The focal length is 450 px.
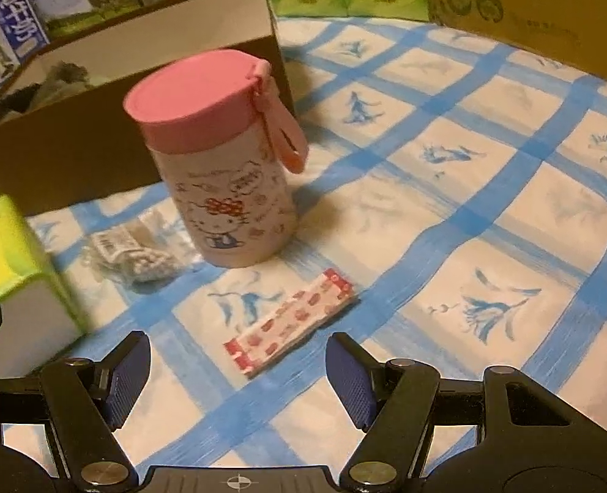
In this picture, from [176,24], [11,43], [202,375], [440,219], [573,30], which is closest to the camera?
[202,375]

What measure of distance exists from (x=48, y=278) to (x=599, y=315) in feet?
1.211

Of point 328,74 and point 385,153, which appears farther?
point 328,74

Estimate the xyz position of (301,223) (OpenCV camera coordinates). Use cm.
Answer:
(-0.1, -1.8, 36.0)

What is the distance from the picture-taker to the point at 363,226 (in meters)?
0.346

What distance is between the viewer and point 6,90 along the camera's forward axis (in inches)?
17.86

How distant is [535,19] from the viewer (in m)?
0.440

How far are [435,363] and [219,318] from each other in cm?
14.9

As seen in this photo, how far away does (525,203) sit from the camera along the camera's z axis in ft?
1.074

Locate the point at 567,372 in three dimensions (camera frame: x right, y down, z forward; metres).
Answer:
(0.160, 0.074, 0.233)

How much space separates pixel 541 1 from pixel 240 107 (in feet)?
1.320

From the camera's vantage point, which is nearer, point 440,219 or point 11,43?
point 440,219

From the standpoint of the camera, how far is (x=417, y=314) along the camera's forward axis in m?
0.286

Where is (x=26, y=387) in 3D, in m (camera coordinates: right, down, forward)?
(-0.055, 0.030, 0.078)

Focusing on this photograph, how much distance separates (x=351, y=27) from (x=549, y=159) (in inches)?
14.02

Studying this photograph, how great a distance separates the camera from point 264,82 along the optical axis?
26.3 cm

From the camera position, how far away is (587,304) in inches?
10.15

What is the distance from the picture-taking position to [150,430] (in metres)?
0.261

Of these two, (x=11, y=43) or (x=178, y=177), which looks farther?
(x=11, y=43)

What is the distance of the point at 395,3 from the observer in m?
0.581

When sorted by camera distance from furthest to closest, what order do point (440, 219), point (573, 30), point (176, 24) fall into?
point (176, 24) > point (573, 30) > point (440, 219)

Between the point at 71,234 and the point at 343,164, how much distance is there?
0.877 feet

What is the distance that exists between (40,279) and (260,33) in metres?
0.441
